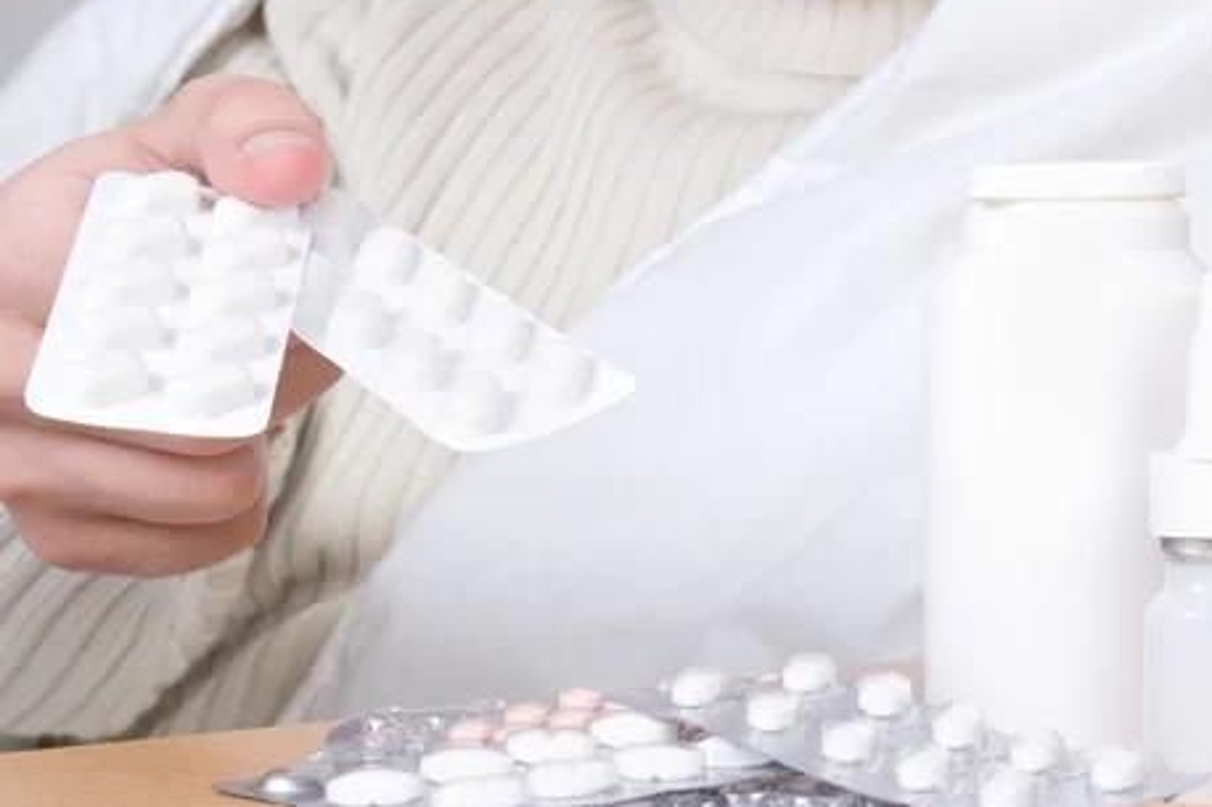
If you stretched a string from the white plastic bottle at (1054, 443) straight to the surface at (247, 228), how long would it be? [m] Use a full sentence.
The direct distance between the white plastic bottle at (1054, 443) and the surface at (247, 228) works out to 0.164 m.
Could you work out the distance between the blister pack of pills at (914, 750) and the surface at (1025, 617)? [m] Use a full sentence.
The distance separating the blister pack of pills at (914, 750) and the surface at (1025, 617) is roughly 0.053 m.
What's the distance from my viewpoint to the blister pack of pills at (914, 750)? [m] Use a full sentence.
The blister pack of pills at (914, 750) sits 0.595 m from the camera.
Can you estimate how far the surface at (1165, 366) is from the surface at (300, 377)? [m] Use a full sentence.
The direct distance between the surface at (300, 377) and the surface at (1165, 366) works out to 0.255 m.
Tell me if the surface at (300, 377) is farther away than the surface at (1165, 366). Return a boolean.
True
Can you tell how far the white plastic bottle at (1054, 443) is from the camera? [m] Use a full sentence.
The camera is separated from the white plastic bottle at (1054, 443) by 0.633 m.
